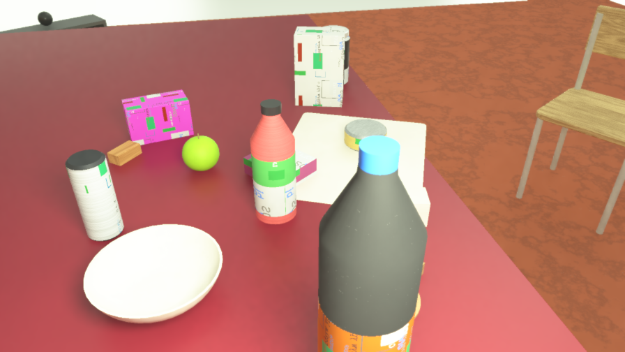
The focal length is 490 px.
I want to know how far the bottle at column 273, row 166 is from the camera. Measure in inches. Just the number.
28.5

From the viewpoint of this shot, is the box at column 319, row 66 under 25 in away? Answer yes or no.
no

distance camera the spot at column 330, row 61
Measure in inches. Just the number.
42.9

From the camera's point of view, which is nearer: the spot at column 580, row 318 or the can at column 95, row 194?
can at column 95, row 194

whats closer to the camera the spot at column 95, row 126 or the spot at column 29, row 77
spot at column 95, row 126

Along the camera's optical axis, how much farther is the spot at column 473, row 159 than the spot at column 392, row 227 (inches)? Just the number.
93.5

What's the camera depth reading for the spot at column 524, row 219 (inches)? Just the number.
90.0

